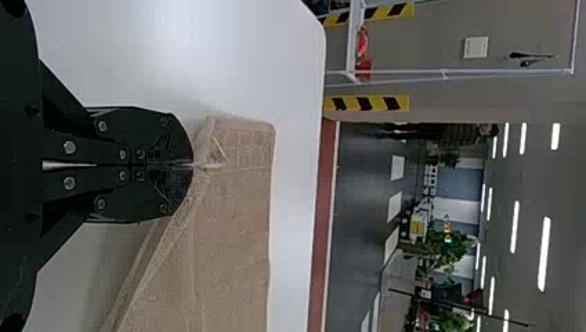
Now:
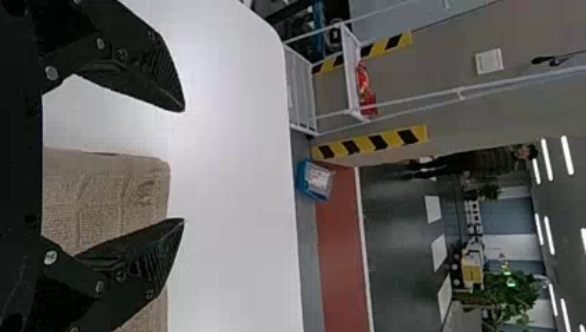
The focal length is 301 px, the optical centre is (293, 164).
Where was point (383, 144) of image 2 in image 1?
[368, 106]
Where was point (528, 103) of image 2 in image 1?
[498, 92]
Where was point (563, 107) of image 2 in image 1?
[523, 100]
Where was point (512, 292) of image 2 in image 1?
[446, 247]
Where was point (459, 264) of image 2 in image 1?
[409, 219]
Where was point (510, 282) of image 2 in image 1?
[447, 239]
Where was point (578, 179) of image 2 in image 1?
[526, 159]
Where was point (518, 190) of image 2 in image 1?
[475, 161]
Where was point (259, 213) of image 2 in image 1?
[301, 162]
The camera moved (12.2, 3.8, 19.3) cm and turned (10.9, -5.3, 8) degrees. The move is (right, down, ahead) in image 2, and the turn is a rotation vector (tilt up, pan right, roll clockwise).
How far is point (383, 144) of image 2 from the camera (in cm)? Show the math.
Same point in image 1: (368, 106)
Lens distortion: small
Corrected for the turn = (368, 106) rotated by (-10.9, 5.3, -8) degrees = (391, 151)
Disparity in x = 391 - 383 = 8 px, too small to triangulate
Estimated depth ~ 193.7 cm
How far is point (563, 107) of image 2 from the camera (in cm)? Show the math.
Same point in image 1: (523, 100)
Lens distortion: small
Corrected for the turn = (523, 100) rotated by (-10.9, 5.3, -8) degrees = (554, 121)
Disparity in y = 121 - 107 = 14 px
Pixels from centre = 121 - 164 = -43 px
Depth = (focal length * move down - pixels from centre * move ahead) / disparity = (301 * 3.8 - (-43) * 19.3) / 14 = (1143.8 - (-829.9)) / 14 = 1973.7 / 14 = 141.0 cm
